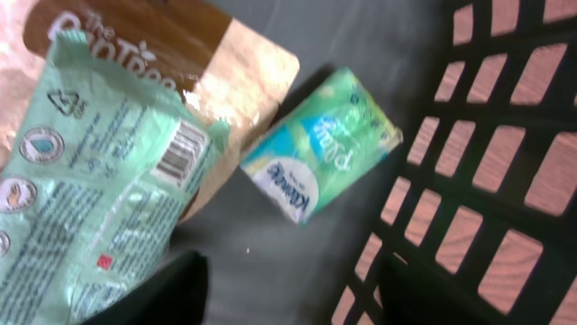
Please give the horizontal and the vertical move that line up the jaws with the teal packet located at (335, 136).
right: 0.023 m and up: 0.022 m
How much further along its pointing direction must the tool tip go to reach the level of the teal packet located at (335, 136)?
0.060 m
